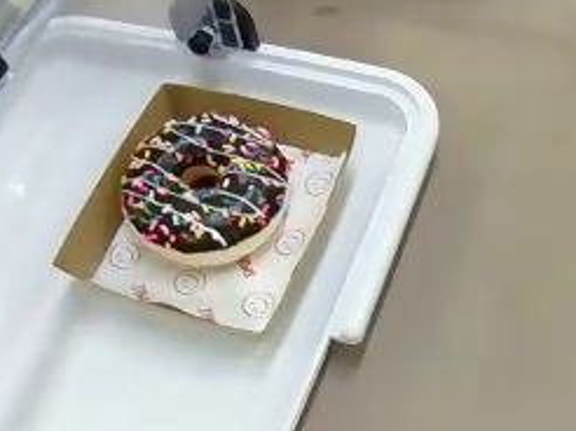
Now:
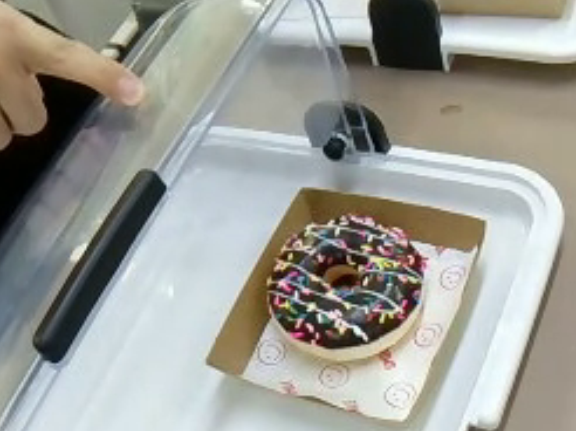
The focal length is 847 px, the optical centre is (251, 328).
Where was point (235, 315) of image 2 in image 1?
[86, 215]
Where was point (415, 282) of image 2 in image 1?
[279, 186]
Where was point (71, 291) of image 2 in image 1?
out of view
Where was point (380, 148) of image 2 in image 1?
[249, 45]
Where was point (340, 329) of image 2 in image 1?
[197, 232]
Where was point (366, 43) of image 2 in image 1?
out of view
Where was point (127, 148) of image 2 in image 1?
out of view
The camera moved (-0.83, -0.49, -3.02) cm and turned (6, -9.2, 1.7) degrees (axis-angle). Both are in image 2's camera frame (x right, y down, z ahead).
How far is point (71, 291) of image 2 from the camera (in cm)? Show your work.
Match in image 1: out of view, so can't triangulate
Depth ≈ 33.6 cm
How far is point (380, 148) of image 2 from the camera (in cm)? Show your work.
Match in image 1: (249, 45)
Lens distortion: too large to triangulate
Depth ≈ 55.2 cm
